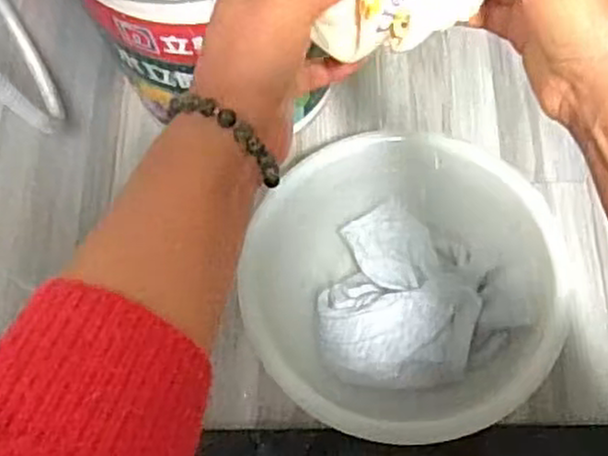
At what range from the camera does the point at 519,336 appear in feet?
2.507

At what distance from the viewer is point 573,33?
314mm

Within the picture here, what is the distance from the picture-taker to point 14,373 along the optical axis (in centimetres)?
26.1

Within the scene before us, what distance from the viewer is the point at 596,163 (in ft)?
1.073

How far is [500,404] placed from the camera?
70.2 centimetres

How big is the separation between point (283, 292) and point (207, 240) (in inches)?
19.04

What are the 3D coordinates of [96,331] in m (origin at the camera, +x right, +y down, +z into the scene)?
(-0.077, 0.038, 0.271)

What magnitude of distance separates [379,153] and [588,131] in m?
0.520

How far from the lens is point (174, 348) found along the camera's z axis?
0.284m

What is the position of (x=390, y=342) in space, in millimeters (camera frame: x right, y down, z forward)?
(92, 122, 757)

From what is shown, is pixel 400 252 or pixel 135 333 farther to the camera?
pixel 400 252

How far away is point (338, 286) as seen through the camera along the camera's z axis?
81.2 cm

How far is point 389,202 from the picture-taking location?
2.802 feet

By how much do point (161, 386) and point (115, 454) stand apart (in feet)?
0.100

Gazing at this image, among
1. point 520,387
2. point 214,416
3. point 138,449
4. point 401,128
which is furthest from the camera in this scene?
point 401,128

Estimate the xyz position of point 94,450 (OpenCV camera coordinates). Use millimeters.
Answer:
(-72, 77, 253)

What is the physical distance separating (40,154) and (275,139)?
45.6 cm

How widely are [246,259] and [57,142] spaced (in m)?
0.228

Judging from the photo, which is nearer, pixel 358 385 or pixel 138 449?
pixel 138 449

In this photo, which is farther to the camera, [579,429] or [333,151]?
[333,151]

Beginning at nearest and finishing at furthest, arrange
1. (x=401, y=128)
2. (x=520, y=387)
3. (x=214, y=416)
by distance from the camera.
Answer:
(x=520, y=387), (x=214, y=416), (x=401, y=128)

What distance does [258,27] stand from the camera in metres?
0.324

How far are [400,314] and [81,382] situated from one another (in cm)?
53.5
